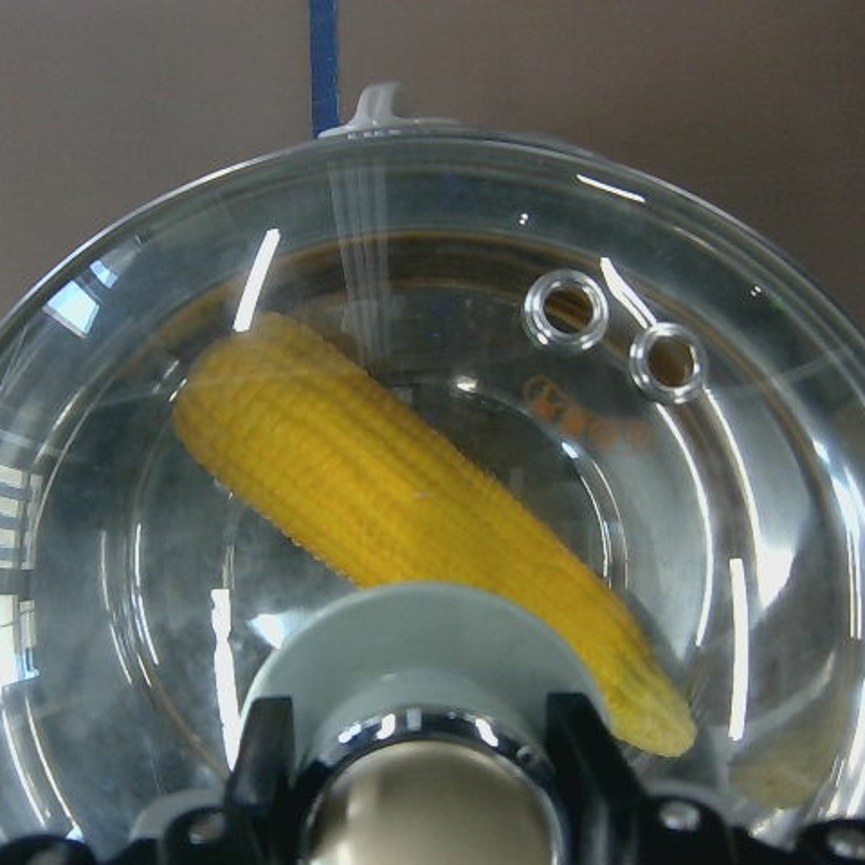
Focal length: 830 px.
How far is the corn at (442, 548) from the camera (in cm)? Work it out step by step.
Real span ≈ 17.8 cm
Edges: (204, 354), (687, 747)
Span in the image = √((687 - 204)² + (747 - 354)²) = 623 px
Distance from the camera = focal length · real span / span in the image = 830 · 17.8 / 623 = 23.7 cm
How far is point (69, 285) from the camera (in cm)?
18.7
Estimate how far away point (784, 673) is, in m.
0.22
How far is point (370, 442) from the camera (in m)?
0.23
